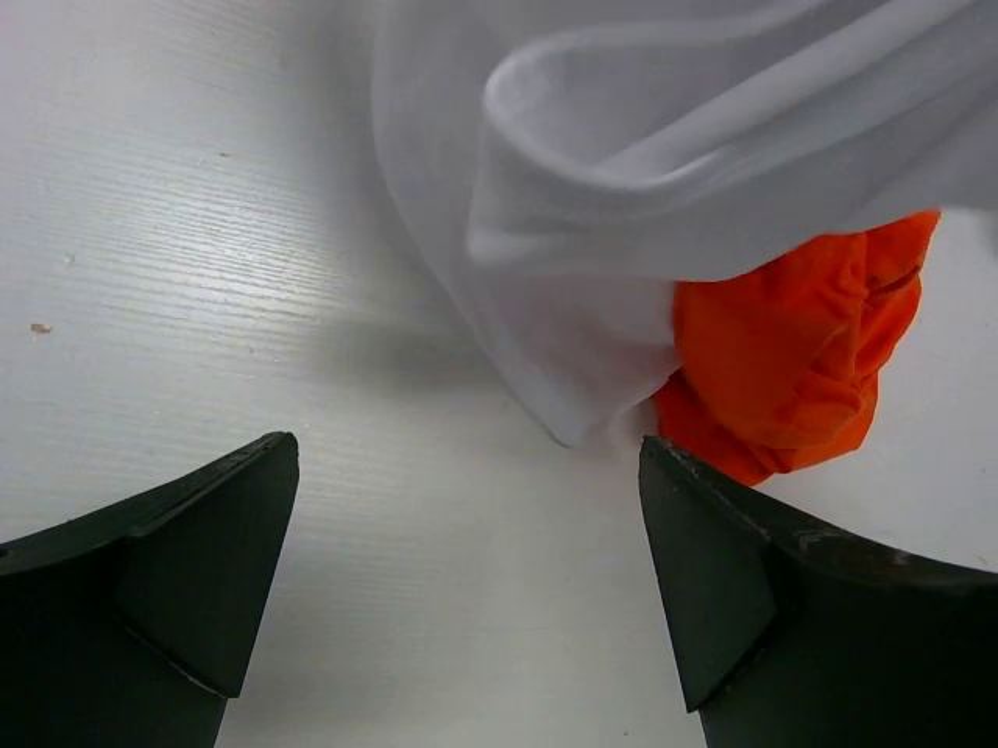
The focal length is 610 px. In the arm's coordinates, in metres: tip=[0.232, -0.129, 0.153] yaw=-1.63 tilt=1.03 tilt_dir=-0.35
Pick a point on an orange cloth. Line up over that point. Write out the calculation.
Orange cloth: at (777, 388)
Spot straight below the gripper: (342, 439)
Offset right in the image: about 0.191 m
Offset up in the image: about 0.025 m
Image right, in the arm's axes = (cos(yaw), sin(yaw)) = (cos(-1.63), sin(-1.63)) = (-0.059, -0.998)
Image up, in the arm's axes = (-sin(yaw), cos(yaw)) = (0.998, -0.059)
Move = offset right * image right + offset up * image up = 0.191 * (-0.059, -0.998) + 0.025 * (0.998, -0.059) = (0.014, -0.192) m
Target = tip + move = (0.232, -0.129) + (0.014, -0.192) = (0.246, -0.321) m
Length of the move = sqrt(0.014^2 + (-0.192)^2) = 0.193 m
Lined up before the move (within 0.02 m)? 0.193 >= 0.02, so no
